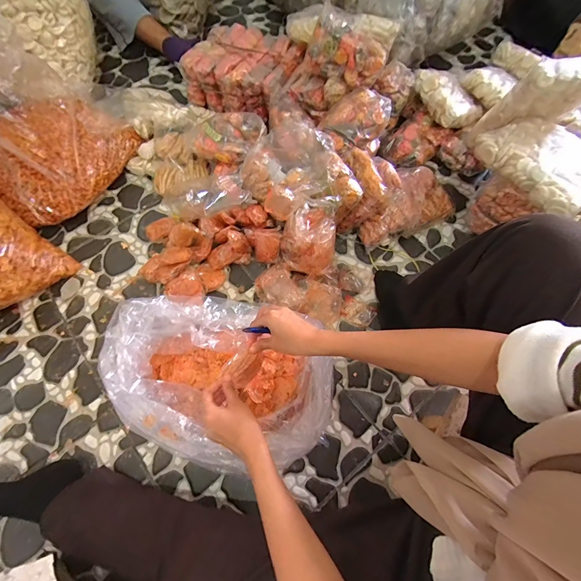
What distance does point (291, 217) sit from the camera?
0.688 metres

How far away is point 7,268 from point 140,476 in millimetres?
499

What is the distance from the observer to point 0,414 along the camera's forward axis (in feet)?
2.123

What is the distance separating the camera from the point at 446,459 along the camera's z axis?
1.231ft

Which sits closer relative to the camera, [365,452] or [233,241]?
[365,452]

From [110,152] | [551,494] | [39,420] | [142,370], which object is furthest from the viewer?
[110,152]

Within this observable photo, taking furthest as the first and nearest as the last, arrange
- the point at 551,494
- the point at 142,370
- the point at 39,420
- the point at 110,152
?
the point at 110,152 → the point at 39,420 → the point at 142,370 → the point at 551,494

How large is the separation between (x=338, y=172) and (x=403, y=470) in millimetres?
583

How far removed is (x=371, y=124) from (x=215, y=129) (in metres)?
0.369

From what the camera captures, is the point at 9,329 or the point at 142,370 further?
the point at 9,329

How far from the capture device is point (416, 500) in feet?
1.263

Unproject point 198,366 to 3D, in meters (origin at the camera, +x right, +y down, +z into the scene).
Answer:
(-0.175, 0.145, 0.608)

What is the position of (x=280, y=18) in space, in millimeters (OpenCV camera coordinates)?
(-35, -935, 1097)

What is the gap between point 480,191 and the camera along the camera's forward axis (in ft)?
2.296

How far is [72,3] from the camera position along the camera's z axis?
776 millimetres

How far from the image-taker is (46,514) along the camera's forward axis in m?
0.494

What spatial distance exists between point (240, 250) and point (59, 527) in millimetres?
568

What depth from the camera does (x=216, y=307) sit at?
0.657m

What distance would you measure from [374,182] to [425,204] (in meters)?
0.161

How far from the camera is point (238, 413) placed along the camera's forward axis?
0.420 m

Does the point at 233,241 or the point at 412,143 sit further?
the point at 412,143

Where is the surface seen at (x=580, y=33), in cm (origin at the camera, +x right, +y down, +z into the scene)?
(73.1, -64.8, 80.2)

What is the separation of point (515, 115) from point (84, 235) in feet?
3.280
